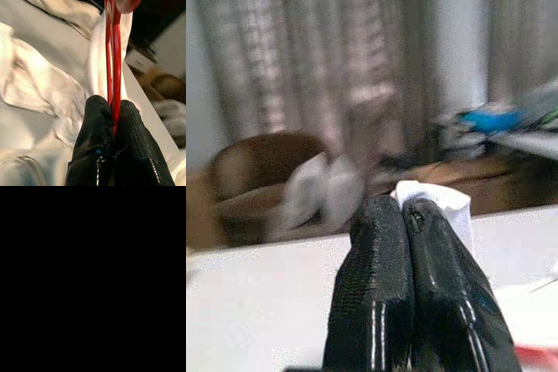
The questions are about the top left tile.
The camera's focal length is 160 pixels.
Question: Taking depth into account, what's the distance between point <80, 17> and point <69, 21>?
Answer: Between point <80, 17> and point <69, 21>, the distance is 4 centimeters.

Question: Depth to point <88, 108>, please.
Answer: From where the picture was taken, point <88, 108> is about 8 centimeters away.

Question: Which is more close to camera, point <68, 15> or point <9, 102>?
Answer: Depth-wise, of point <68, 15> and point <9, 102>, the nearer is point <9, 102>.

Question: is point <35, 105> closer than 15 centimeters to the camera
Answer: no

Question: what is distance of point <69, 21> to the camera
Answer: The range from the camera to point <69, 21> is 60 centimeters.

